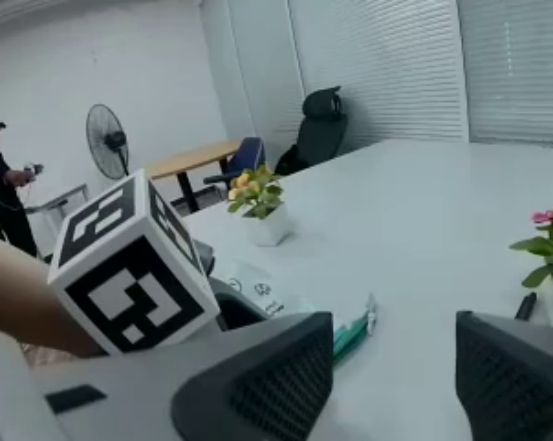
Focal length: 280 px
The distance from the camera to the spot at (530, 74) is 50.0 cm.
The distance separating the spot at (407, 322) and the spot at (502, 32) is roughly 88.0 cm.
Relative to the spot at (515, 376), the spot at (407, 322) is further back by 23.0 cm.
From where the picture was taken, the spot at (336, 377) is about 26.9 cm away.
The straight-line distance between the spot at (530, 74) and the spot at (515, 376) is 91.3 cm.
The spot at (275, 204) is at a depth of 53.1 cm.
In camera coordinates, the spot at (304, 88) has a depth of 160.4 cm.
In this image, the depth of the spot at (502, 32) is roughly 51.7 cm.
